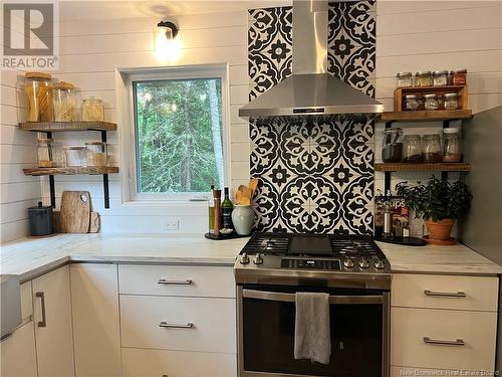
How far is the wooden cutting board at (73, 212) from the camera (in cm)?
258.0
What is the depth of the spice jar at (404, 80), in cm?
214.3
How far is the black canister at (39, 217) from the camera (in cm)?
244.9
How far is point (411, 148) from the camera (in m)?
2.17
